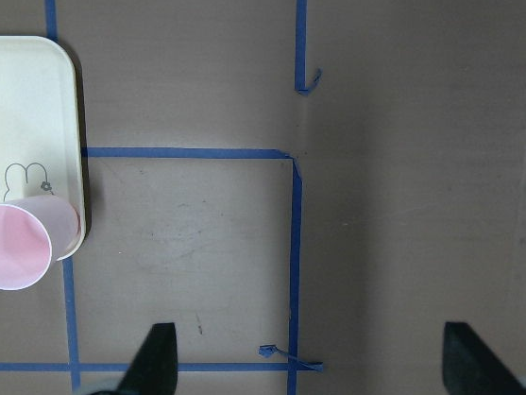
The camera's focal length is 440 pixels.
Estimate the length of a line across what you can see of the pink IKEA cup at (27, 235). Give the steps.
True span ≈ 7.8 cm
Opposite edges: (27, 197), (27, 286)
Span in pixels = 286 - 197 = 89 px
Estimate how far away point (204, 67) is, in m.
0.430
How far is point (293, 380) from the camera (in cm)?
49.4
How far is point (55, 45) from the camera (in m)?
0.413
